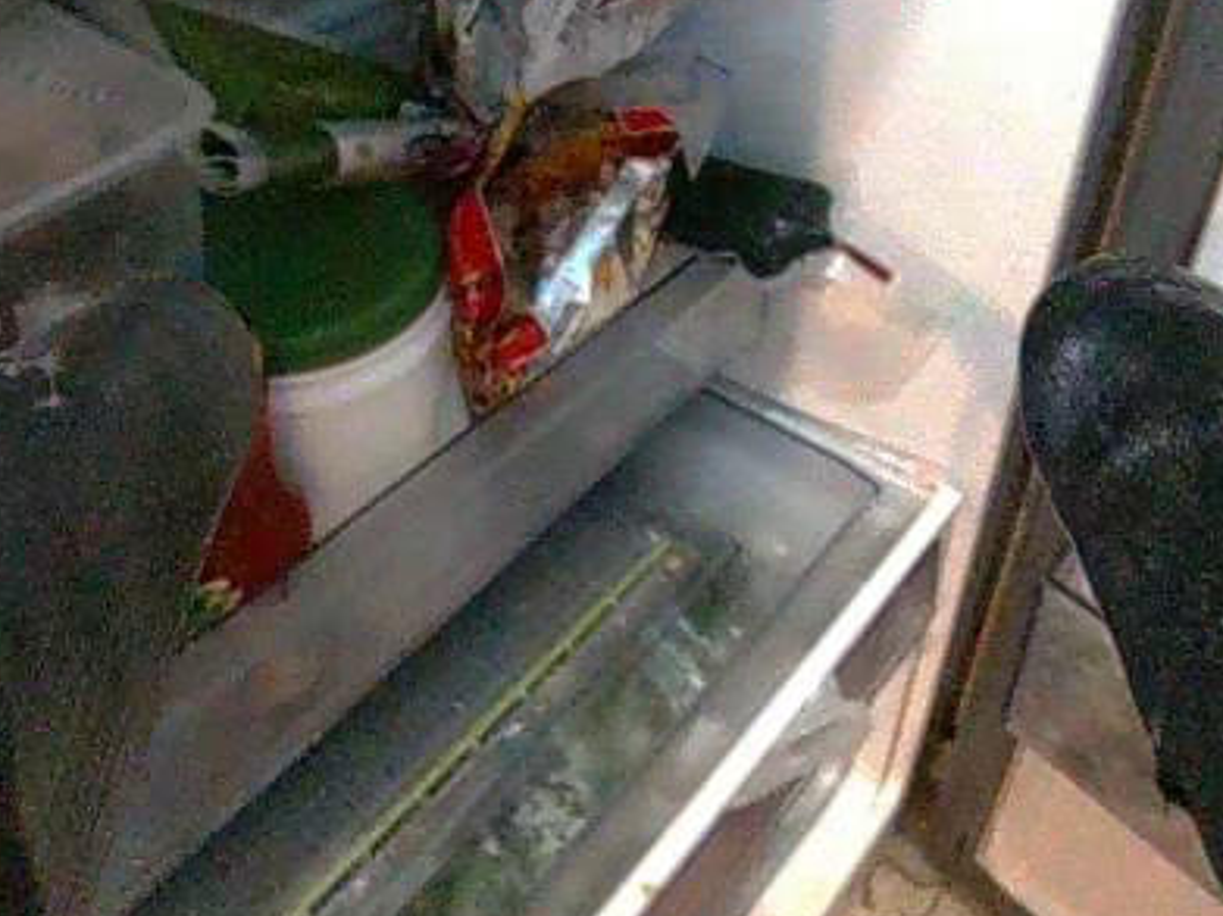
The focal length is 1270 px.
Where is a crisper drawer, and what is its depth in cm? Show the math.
Pixel: (464, 851)
Edge pixels: (411, 660), (647, 914)
Span in pixels = √((647 - 411)² + (914 - 660)²) = 347 px
True span ≈ 14.0 cm
Distance = focal length × true span / span in pixels = 1270 × 14.0 / 347 = 51.2 cm
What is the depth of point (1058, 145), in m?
0.477
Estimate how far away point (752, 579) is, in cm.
58.5
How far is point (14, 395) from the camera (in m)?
0.075
